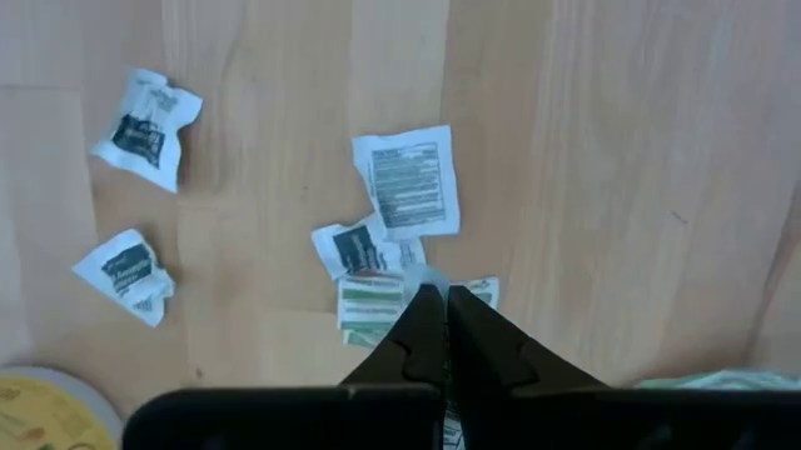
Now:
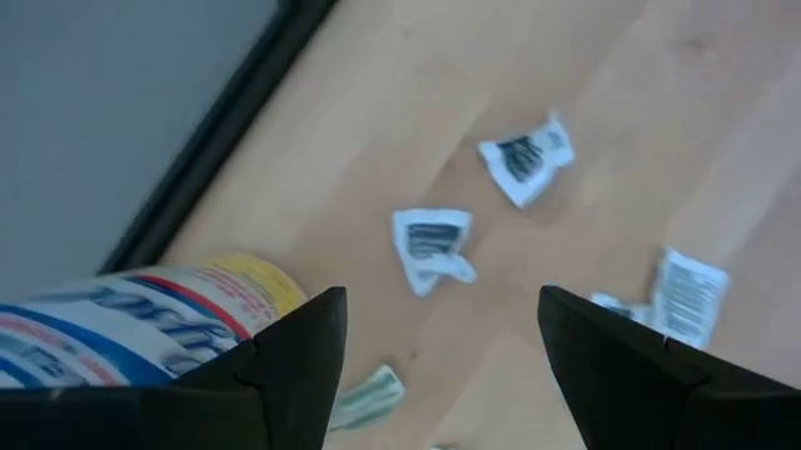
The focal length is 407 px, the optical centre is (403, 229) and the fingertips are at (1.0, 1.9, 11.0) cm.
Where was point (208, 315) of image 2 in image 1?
out of view
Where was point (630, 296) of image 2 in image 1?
[353, 214]
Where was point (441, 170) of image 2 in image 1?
[93, 200]
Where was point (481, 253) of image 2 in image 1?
[184, 251]
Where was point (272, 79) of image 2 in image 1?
out of view
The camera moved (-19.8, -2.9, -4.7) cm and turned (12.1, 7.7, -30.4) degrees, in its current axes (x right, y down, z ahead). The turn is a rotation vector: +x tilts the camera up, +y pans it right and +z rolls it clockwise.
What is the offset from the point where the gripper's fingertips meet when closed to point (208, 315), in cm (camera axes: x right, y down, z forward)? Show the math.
In image 1: out of view, so can't triangulate
Depth: about 13.8 cm
Right of the camera = (x - centre x) * depth / focal length = (208 - 403) * 13.8 / 407 = -6.6 cm
Down from the camera = (y - centre y) * depth / focal length = (315 - 229) * 13.8 / 407 = 2.9 cm
Offset = (right, down, depth) - fingertips = (-6.6, 2.9, 13.8) - (1.0, 1.9, 11.0) = (-7.6, 1.0, 2.8) cm
Would closing now pinch that exact spot? no
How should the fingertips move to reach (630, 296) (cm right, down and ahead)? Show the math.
In image 1: (353, 214)
Lens distortion: small
Without the rotation = (353, 214) rotated by (-12.1, -7.7, 30.4) degrees = (290, 259)
Disparity in x = 290 - 630 = -340 px
Pixels from centre = 290 - 403 = -113 px
Depth = (focal length * move right - pixels from centre * move ahead) / disparity = (407 * (-19.8) - (-113) * (-4.7)) / (-340) = (-8058.6 - 531.1) / (-340) = -8589.7 / (-340) = 25.3 cm
Right of the camera: about 14.2 cm
Down from the camera: about 4.3 cm
Offset = (right, down, depth) - fingertips = (14.2, 4.3, 25.3) - (1.0, 1.9, 11.0) = (13.2, 2.4, 14.3) cm
Would closing now pinch that exact spot? no
